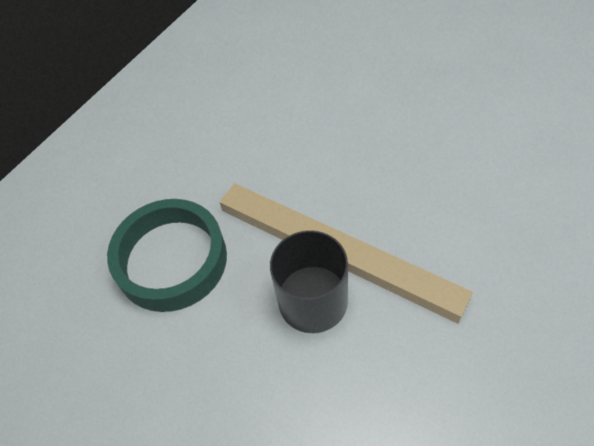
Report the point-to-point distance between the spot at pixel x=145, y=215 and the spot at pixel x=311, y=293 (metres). 0.16 meters
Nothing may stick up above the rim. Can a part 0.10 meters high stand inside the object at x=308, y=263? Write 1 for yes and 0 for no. 0
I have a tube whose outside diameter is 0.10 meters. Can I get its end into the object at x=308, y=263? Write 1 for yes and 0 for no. 0
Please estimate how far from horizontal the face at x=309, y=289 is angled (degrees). 0°
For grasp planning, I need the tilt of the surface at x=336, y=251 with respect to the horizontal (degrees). 90°
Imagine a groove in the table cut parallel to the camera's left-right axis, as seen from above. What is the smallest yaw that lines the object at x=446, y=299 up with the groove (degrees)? 31°
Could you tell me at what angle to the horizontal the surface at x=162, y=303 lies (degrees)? 90°
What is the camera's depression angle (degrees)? 57°
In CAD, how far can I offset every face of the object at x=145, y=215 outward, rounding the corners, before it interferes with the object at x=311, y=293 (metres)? 0.05 meters
